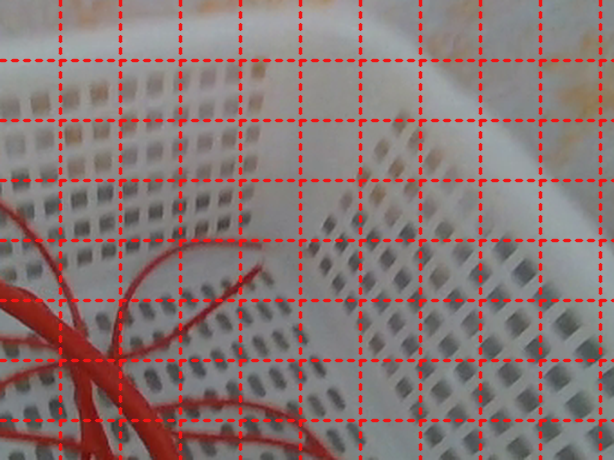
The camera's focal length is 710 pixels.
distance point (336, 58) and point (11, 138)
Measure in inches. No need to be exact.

5 inches

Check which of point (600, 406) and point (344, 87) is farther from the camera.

point (344, 87)

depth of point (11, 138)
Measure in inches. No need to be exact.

9 inches

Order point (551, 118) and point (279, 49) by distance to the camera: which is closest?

point (279, 49)

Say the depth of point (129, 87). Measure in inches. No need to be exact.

10 inches

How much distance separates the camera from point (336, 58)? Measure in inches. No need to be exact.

11 inches

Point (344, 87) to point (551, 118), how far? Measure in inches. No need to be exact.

4 inches

